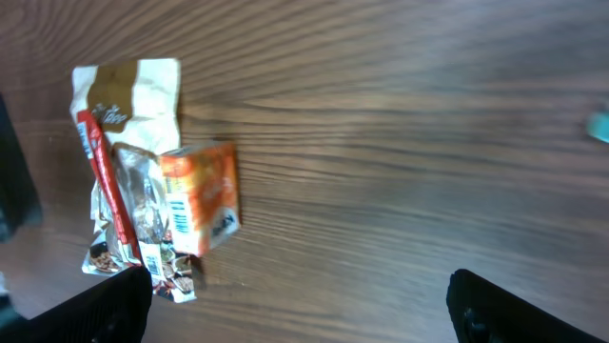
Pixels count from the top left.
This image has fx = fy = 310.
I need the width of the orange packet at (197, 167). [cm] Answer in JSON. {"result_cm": 5.3}
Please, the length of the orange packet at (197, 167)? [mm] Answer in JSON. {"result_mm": 75}
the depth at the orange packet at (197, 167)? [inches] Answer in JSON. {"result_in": 8.0}
